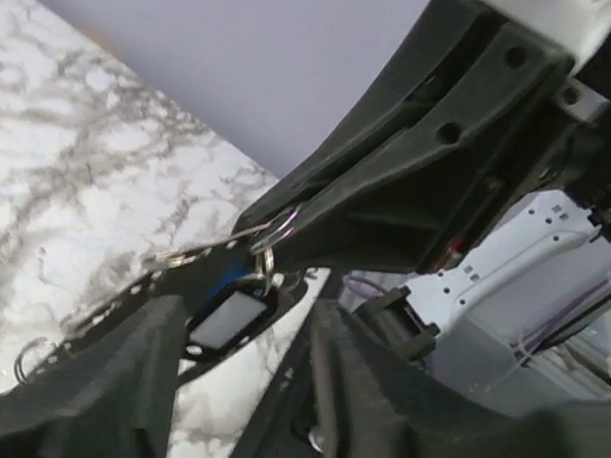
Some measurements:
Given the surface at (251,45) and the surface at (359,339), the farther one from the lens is the surface at (251,45).
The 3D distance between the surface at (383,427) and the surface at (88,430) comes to 42 mm.
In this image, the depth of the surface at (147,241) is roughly 632 mm.
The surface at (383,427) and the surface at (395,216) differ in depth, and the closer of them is the surface at (383,427).
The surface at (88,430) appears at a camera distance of 77 mm.
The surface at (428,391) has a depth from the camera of 84 mm.
